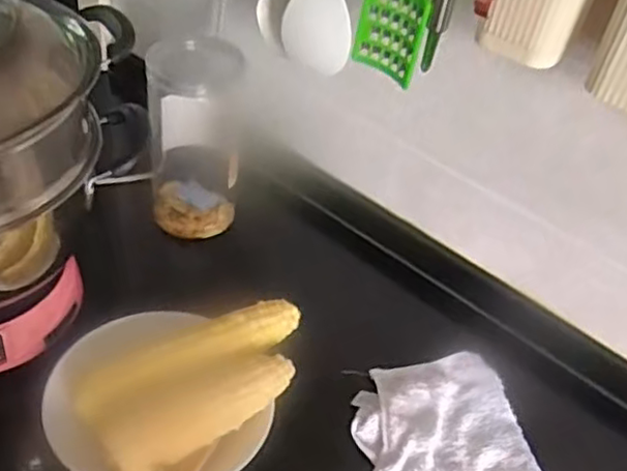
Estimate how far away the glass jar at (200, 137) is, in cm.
76.1
